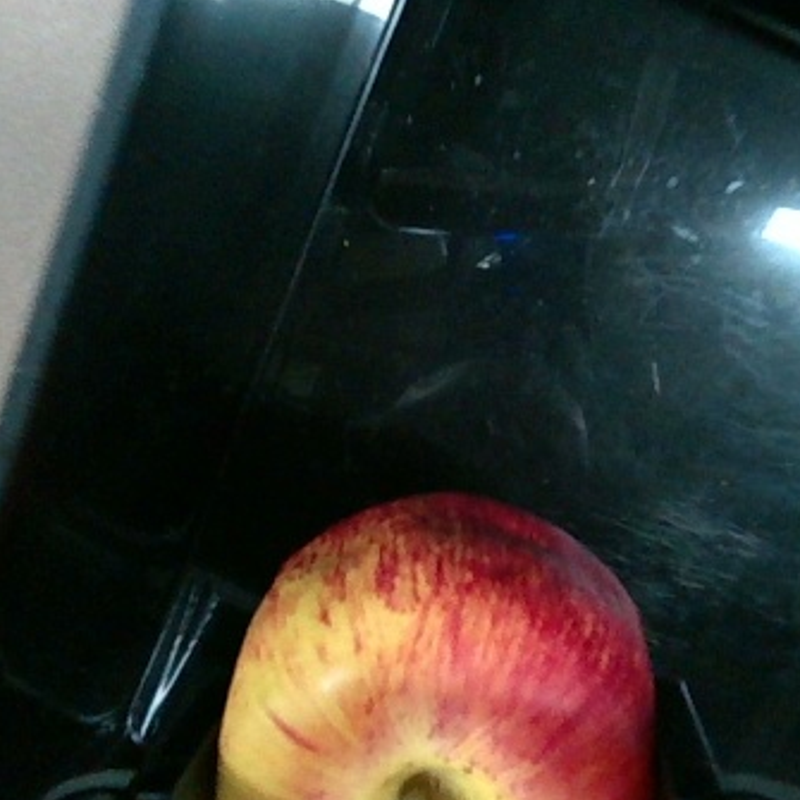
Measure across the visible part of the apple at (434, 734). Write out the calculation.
Real size ≈ 6.2 cm
Edges: (220, 734), (653, 734)
Size in the image = 653 - 220 = 433 px
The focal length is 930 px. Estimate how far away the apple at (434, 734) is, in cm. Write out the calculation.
Depth = focal length · real size / size in the image = 930 · 6.2 / 433 = 13.3 cm
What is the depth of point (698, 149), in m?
0.202
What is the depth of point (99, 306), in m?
0.124
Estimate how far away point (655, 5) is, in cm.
19.6
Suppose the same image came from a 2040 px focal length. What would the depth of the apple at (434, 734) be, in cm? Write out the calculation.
Depth = focal length · real size / size in the image = 2040 · 6.2 / 433 = 29.2 cm
